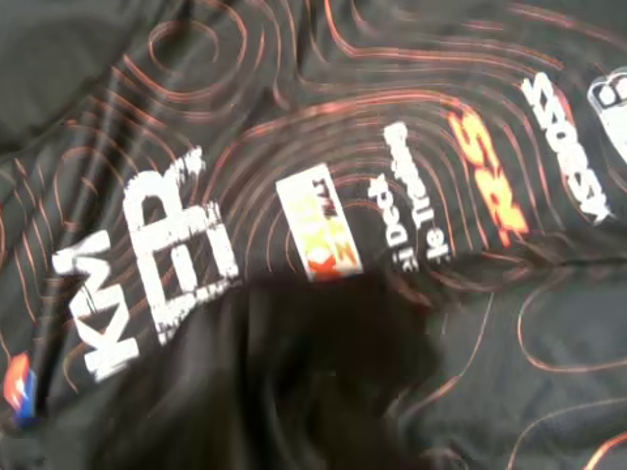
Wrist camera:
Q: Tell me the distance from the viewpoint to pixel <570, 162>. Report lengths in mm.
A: 183
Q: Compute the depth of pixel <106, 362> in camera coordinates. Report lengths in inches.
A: 8.3
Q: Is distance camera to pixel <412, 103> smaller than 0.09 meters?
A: No
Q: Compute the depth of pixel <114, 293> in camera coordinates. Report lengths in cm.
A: 21.5
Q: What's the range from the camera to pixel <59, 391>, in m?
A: 0.215
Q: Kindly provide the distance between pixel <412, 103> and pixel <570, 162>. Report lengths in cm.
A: 6.9
